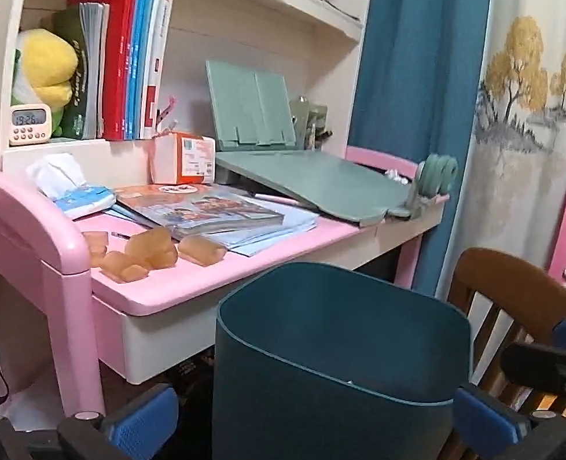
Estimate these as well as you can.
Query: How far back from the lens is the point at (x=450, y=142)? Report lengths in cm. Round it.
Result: ~123 centimetres
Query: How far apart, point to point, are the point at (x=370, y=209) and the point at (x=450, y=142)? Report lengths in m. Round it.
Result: ~0.63 metres
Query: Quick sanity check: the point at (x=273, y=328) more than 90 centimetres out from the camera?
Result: Nope
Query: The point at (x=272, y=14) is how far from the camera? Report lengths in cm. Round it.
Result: ~118 centimetres
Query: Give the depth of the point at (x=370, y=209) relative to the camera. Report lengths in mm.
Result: ~765 millimetres
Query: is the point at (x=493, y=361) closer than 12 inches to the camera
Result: Nope
